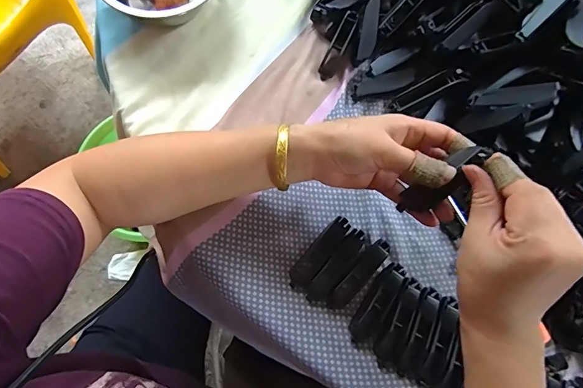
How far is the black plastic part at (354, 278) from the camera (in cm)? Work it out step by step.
Opposite edges: (386, 242), (329, 307)
Real span ≈ 7.7 cm
Apparent span = √((386 - 329)² + (307 - 242)²) = 86 px
Focal length ≈ 400 px
Distance from the camera = focal length × real span / apparent span = 400 × 7.7 / 86 = 35.8 cm
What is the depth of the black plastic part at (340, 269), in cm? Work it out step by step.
Opposite edges: (364, 233), (311, 300)
Real span ≈ 7.6 cm
Apparent span = √((364 - 311)² + (300 - 233)²) = 85 px
Distance from the camera = focal length × real span / apparent span = 400 × 7.6 / 85 = 35.8 cm
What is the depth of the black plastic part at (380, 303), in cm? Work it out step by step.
Opposite edges: (398, 264), (354, 342)
Real span ≈ 7.8 cm
Apparent span = √((398 - 354)² + (342 - 264)²) = 90 px
Distance from the camera = focal length × real span / apparent span = 400 × 7.8 / 90 = 34.7 cm
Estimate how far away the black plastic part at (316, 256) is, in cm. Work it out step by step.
Opposite edges: (348, 220), (290, 286)
Real span ≈ 7.9 cm
Apparent span = √((348 - 290)² + (286 - 220)²) = 88 px
Distance from the camera = focal length × real span / apparent span = 400 × 7.9 / 88 = 35.9 cm
